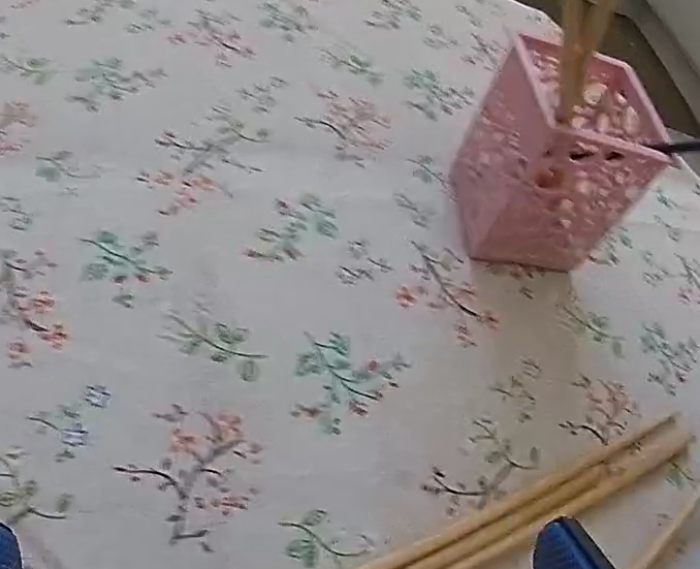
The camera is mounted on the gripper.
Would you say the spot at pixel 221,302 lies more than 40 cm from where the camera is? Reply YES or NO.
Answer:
NO
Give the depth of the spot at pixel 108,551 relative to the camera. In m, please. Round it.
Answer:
0.20
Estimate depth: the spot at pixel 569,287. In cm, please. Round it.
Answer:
35
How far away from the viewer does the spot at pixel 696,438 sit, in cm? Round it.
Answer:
32
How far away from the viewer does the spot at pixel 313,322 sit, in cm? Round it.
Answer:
29
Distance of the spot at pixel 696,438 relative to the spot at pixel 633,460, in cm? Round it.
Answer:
6
